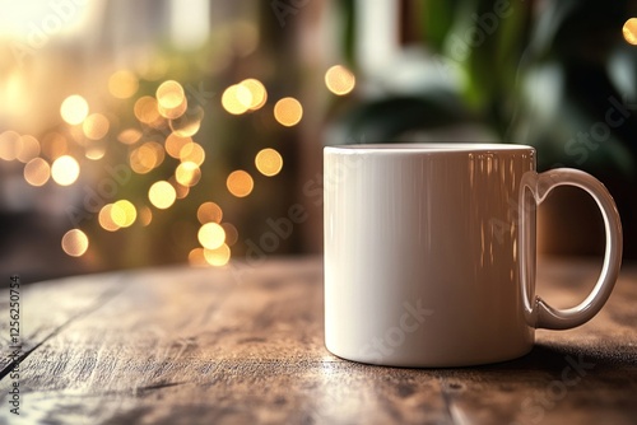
From this vantage point, how far off is the mug rim at [428, 146]? A rough figure will do.
=> 56 cm.
From this vantage point, how far off is the mug handle at [610, 255]? A rough figure will do.
=> 51 cm.
From this vantage point, how far off is the white coffee mug at [443, 253]? A rough figure will do.
=> 49 cm.
Before I do anything, I need to know how wide the mug handle at [610, 255] is. A rough figure will do.
=> 4 cm.
Compare the mug rim at [428, 146] with the mug handle at [610, 255] and say which is bigger.
=> The mug rim.
Ignore everything else; how wide is the white coffee mug at [443, 253]? A rough figure will do.
=> 8 cm.
